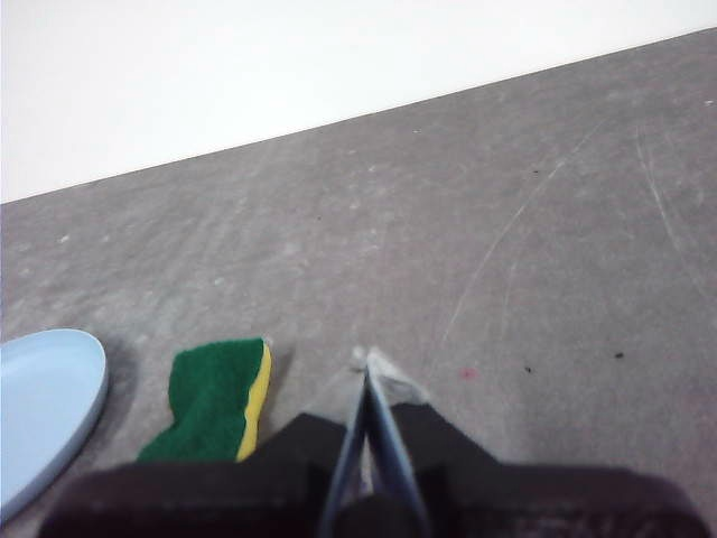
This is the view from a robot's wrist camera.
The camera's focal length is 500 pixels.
What's the z-distance of the point at (540,107) from the camera? (Unit: centimetres) Don't use digits.
sixty-three centimetres
How far away does the point at (59,433) sit from the point where this was shot? (Unit: centimetres) Don't use digits.
thirty-seven centimetres
Compare the depth of the point at (440,231) and the point at (468,89); which is closer to the camera?
the point at (440,231)
I'm trying to figure out how much farther back the point at (362,101) is than the point at (271,184). Any idea? (Unit: centimetres) Don't use digits.
twelve centimetres
How far do you reckon the point at (468,89) is from the point at (271,184)? (Unit: centimetres) Don't use digits.
thirty-three centimetres
